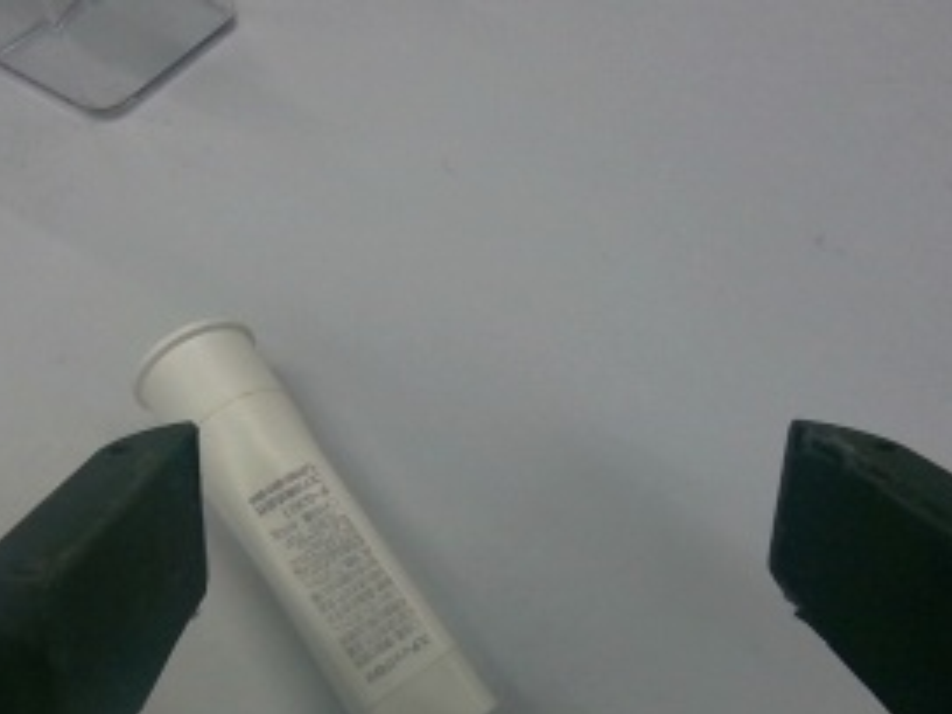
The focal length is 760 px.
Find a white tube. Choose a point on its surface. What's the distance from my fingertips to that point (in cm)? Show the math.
Where the fingertips would meet: pixel (478, 463), depth ≈ 11.2 cm
White tube: pixel (316, 565), depth ≈ 12.7 cm
Ahead = object depth − fingertip depth = 12.7 − 11.2 = 1.5 cm
Right of the fingertips ≈ -2.6 cm
Down from the fingertips ≈ 1.8 cm
Straight-line distance = √(ahead² + right² + down²) = √(1.5² + (-2.6)² + 1.8²) = 3.5 cm
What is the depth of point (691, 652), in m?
0.15
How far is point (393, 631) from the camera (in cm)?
12.5
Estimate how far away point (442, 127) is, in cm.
21.1
